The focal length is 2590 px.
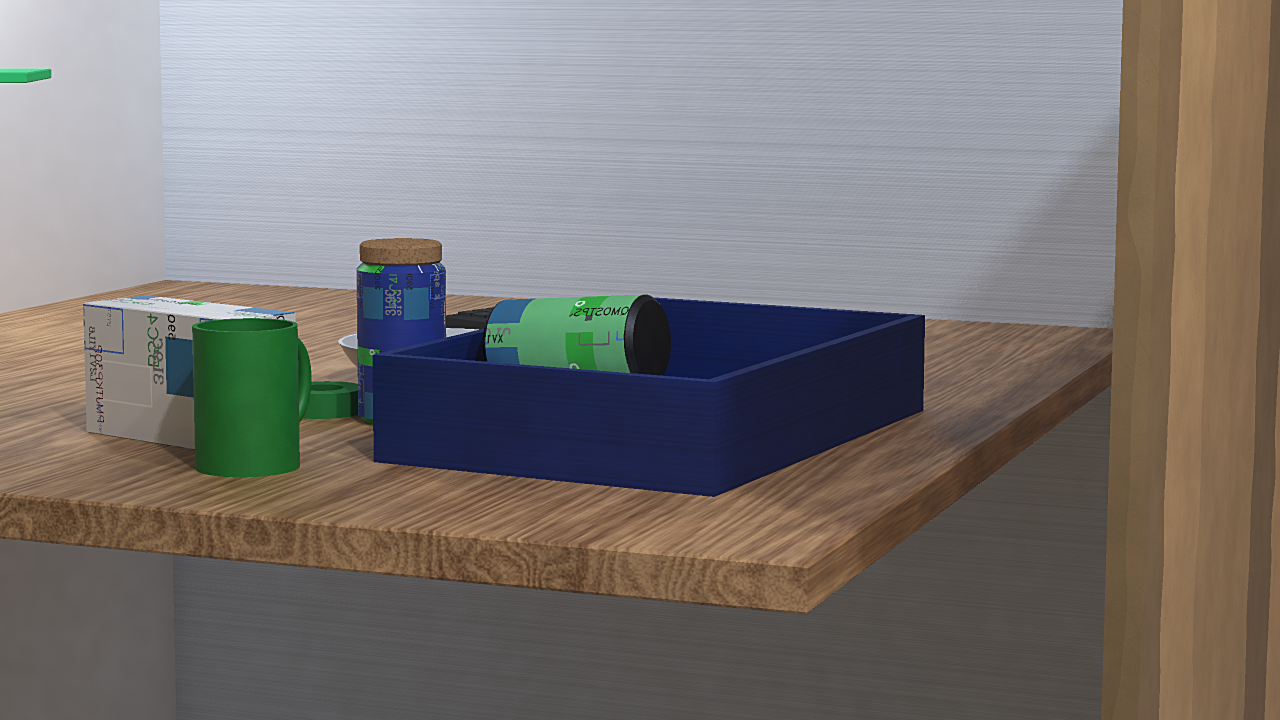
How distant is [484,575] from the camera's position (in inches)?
61.22

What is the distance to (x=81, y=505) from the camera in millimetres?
1652

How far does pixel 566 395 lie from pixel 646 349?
0.12 metres

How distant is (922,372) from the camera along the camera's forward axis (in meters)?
2.00

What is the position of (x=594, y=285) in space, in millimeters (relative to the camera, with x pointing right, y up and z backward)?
(-47, 77, -2672)

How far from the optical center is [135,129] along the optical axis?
278.1 cm

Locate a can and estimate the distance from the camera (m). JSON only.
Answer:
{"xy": [580, 333], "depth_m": 1.811}

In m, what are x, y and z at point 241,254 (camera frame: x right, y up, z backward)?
(-0.434, 0.115, -2.817)

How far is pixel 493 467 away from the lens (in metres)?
1.74

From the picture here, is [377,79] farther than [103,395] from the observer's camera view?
Yes

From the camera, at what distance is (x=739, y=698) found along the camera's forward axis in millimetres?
2676

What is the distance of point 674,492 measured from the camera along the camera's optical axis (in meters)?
1.68

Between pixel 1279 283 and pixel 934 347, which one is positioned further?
pixel 934 347

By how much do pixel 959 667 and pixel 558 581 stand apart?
1124 mm

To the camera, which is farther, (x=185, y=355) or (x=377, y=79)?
(x=377, y=79)

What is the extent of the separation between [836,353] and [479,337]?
26.1 centimetres

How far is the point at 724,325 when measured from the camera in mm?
2065

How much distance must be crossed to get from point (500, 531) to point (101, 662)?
1.33 meters
